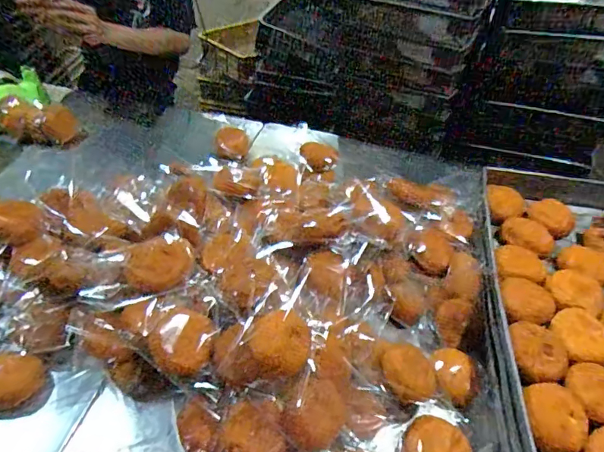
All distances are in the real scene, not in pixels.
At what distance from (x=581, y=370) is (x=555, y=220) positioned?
0.380 metres

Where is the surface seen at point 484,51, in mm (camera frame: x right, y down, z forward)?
(503, -482, 1239)

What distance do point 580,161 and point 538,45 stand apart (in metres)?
0.331

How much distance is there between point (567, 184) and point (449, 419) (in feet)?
1.865

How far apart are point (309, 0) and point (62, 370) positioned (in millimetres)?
1535

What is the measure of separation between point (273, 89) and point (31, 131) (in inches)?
34.61

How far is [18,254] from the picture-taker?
0.785 metres

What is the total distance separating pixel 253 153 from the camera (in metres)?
1.211

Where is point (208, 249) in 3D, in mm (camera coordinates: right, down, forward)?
(-166, 41, 797)

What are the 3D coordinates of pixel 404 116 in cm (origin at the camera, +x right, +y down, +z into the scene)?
(32.0, -34.1, 139.7)

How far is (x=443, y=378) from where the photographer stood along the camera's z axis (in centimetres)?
72.2

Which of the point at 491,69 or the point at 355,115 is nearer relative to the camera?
the point at 491,69

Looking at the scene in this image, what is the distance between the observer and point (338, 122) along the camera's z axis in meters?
1.501

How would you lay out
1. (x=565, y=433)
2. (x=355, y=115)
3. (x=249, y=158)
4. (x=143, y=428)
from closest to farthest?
(x=565, y=433) → (x=143, y=428) → (x=249, y=158) → (x=355, y=115)

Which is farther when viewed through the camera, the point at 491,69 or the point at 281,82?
the point at 281,82

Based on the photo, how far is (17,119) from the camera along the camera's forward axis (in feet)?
3.833

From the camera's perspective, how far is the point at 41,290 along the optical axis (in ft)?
2.414

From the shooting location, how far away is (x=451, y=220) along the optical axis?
0.908 meters

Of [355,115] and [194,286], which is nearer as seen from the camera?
[194,286]

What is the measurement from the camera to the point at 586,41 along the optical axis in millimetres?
1122

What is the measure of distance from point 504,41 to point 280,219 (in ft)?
2.729

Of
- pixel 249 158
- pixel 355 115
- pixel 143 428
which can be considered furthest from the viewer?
pixel 355 115

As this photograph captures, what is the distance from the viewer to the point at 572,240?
92.2 centimetres
